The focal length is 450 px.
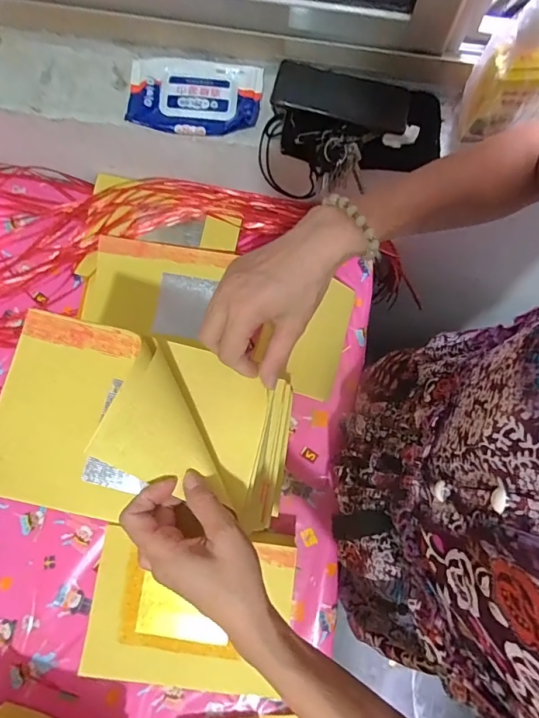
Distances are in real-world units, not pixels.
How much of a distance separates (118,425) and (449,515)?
0.245 m

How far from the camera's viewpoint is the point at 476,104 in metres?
0.526

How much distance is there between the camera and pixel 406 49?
0.531 metres

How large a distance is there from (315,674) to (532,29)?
0.603 meters

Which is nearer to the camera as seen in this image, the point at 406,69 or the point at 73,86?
the point at 406,69

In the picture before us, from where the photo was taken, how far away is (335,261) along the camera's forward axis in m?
0.337

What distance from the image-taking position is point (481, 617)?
9.36 inches

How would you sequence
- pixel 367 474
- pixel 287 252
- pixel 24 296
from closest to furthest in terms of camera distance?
pixel 287 252 → pixel 367 474 → pixel 24 296

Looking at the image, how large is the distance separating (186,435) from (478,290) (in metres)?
0.727

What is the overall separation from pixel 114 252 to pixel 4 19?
1.047 feet

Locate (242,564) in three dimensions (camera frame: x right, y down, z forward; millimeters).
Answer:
(-19, 146, 315)

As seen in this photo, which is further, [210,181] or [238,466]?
[210,181]

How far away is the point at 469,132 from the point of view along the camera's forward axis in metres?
0.553

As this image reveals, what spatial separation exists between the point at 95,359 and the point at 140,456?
10.9cm

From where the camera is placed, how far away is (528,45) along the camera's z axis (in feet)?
1.500

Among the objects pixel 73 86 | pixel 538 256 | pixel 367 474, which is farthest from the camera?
pixel 538 256

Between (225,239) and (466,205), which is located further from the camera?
(225,239)

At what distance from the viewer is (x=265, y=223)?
677 millimetres

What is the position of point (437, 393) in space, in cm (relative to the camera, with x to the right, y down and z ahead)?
(13.1, 2.7, 34.8)

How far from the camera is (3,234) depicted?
698mm

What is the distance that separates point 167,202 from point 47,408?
40.7 cm

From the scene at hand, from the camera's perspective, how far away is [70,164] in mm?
710

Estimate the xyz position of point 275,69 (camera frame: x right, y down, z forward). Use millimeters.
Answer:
(8, -381, 587)
